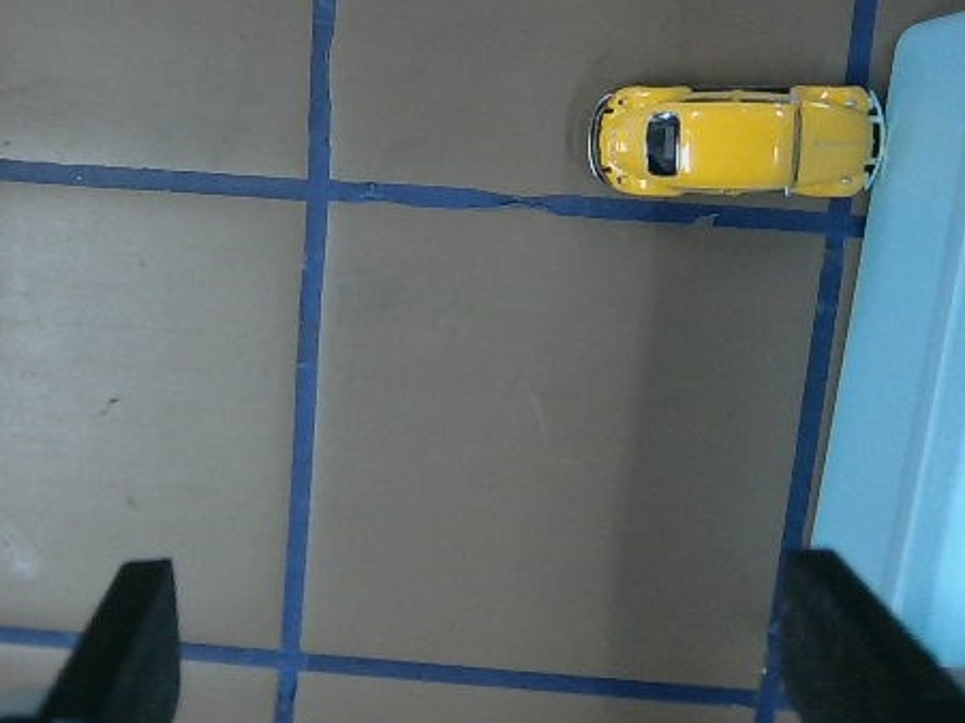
Which image direction, left or right, takes a centred tool toward the yellow beetle car?
right
Suppose the arm on whichever side of the frame is closer handles the yellow beetle car. Is that the right-side arm?
yes
